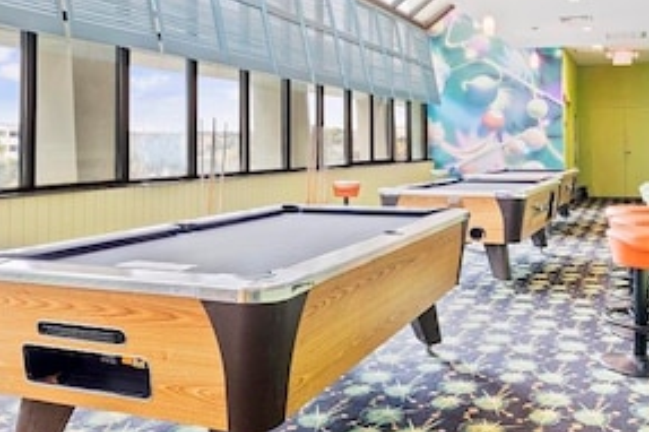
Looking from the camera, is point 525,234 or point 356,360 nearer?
point 356,360

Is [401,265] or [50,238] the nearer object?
[401,265]

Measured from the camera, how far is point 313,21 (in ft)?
24.9

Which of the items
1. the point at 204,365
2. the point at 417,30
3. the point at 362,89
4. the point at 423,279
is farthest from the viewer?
the point at 417,30

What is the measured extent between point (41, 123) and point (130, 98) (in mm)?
803

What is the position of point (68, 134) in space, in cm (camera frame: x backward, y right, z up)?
(-484, -187, 64)

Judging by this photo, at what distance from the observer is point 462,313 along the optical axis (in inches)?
167

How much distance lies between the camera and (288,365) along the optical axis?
1.73 meters

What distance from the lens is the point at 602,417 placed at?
256cm

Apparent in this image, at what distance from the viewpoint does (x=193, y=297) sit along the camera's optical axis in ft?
5.56

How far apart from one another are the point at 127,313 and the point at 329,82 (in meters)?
6.28

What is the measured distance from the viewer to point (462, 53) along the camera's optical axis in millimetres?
10654

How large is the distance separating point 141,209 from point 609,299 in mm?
3684

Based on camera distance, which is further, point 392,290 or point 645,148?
point 645,148

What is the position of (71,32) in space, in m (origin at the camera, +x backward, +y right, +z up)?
(-4.37, -1.71, 1.28)

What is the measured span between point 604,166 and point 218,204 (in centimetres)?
952

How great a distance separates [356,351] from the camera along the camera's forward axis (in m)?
2.15

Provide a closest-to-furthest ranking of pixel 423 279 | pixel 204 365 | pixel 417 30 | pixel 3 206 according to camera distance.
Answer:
1. pixel 204 365
2. pixel 423 279
3. pixel 3 206
4. pixel 417 30

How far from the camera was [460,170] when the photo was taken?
34.7 ft

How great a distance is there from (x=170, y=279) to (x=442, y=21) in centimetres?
1021

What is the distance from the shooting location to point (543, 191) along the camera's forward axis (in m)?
5.35

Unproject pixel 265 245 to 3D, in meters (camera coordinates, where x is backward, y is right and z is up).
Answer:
(-2.62, -0.22, -0.11)

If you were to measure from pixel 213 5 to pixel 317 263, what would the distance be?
448 centimetres
